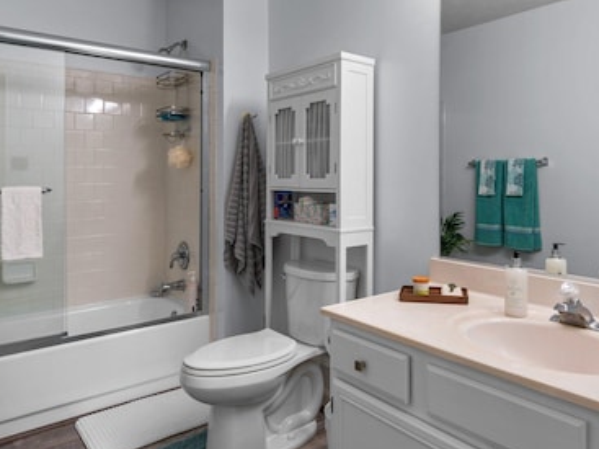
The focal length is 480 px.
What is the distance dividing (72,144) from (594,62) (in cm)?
292

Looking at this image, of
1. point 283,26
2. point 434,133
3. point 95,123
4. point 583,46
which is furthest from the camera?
point 95,123

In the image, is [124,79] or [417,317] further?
[124,79]

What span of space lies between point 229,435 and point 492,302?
1131 mm

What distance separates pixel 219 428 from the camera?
6.53 feet

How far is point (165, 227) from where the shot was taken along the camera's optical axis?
133 inches

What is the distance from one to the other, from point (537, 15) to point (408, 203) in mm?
882

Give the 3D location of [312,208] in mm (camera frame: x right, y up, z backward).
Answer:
(72, 83, -2256)

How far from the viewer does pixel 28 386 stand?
7.97 ft

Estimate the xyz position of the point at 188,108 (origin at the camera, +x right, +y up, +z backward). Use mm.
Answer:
(-680, 739, -3063)

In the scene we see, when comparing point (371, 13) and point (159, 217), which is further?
point (159, 217)

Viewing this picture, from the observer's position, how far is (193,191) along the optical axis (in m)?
3.05

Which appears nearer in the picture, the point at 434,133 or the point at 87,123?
the point at 434,133

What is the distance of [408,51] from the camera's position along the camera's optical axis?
1920 mm

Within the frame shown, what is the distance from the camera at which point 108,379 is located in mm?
2636

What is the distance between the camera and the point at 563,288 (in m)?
1.29

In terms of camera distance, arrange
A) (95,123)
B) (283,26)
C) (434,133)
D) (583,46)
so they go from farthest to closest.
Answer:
(95,123) → (283,26) → (434,133) → (583,46)

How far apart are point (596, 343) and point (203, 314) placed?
2.20 meters

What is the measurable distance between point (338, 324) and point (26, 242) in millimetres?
1925

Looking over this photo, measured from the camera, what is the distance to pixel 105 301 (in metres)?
3.25

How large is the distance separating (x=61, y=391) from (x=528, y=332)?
2160 millimetres

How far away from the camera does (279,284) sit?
2778mm

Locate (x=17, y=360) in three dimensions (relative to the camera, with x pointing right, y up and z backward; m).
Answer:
(-1.23, -0.59, -2.40)
